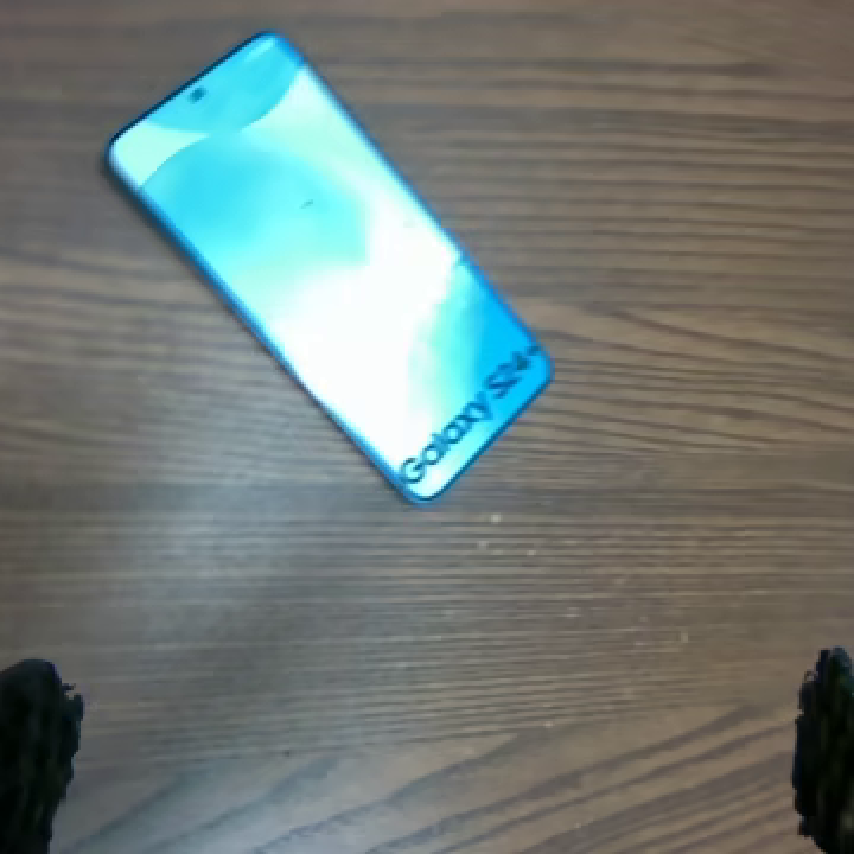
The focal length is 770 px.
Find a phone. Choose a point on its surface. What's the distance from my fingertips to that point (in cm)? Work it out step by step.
Where the fingertips would meet: at (435, 701), depth ≈ 9.5 cm
Phone: at (247, 164), depth ≈ 25.4 cm
Ahead = object depth - fingertip depth = 25.4 - 9.5 = 15.9 cm
Right of the fingertips ≈ -6.3 cm
Down from the fingertips ≈ -12.1 cm
Total distance = √(ahead² + right² + down²) = √(15.9² + (-6.3)² + (-12.1)²) = 21.0 cm
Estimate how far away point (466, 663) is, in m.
0.281
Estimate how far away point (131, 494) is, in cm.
24.4
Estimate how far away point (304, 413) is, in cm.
26.5
